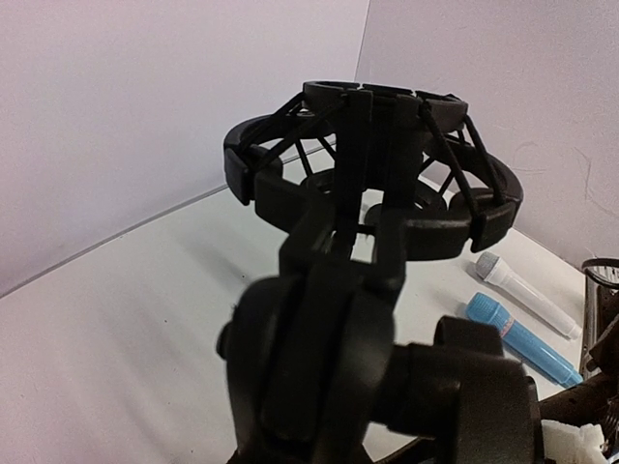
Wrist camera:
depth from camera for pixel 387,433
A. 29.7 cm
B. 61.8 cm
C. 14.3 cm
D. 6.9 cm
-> A
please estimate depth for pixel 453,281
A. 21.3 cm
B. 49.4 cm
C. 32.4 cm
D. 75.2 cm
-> B
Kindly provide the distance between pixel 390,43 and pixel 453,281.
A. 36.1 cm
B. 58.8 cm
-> B
